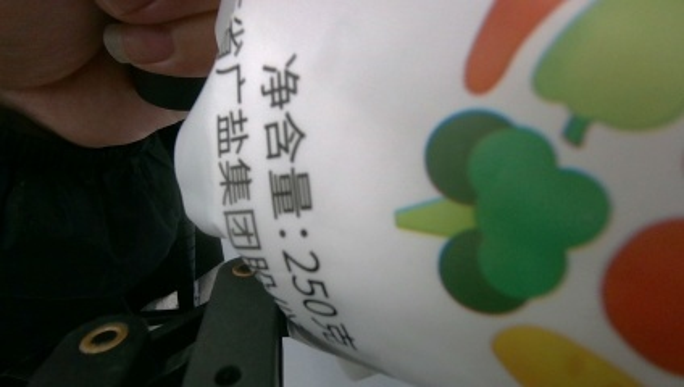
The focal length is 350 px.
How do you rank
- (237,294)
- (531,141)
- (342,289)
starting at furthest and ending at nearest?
(237,294)
(342,289)
(531,141)

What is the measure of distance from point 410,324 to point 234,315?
42 mm

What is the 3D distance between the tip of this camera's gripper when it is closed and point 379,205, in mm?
55

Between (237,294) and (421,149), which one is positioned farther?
(237,294)

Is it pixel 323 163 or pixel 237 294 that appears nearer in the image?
pixel 323 163

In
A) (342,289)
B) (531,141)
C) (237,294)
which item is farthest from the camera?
(237,294)

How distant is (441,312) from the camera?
5.8 cm

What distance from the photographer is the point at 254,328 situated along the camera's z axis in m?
0.077

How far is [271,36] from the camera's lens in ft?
0.213

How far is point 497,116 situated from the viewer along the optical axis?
4.7 centimetres

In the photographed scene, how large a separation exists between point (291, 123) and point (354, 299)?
3.5cm

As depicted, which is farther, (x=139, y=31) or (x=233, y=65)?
(x=139, y=31)

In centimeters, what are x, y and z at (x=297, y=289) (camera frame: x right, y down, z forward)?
(-0.9, 2.1, 7.5)

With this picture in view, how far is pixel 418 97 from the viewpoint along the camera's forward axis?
0.052 m

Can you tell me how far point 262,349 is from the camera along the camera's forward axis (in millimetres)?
72

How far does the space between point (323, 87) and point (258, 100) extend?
0.050 feet

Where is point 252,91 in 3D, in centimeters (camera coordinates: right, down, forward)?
(-1.7, -2.0, 6.9)

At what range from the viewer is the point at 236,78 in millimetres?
71

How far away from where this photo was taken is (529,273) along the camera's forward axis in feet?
0.163

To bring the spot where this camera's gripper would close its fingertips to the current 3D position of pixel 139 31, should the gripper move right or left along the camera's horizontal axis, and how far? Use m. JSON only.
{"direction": "left", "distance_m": 0.070}

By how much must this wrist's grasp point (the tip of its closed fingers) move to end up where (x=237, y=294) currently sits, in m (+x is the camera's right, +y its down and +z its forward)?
(-0.035, 0.019, -0.025)

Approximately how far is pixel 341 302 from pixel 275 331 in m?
0.018

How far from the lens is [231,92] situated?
73mm

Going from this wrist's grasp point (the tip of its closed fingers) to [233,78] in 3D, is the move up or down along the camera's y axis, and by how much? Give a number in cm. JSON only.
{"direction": "up", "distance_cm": 3.0}

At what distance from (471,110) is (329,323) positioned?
51 mm

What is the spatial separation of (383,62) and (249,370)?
6.1 centimetres

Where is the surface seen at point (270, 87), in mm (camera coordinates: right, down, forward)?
(-13, -20, 66)
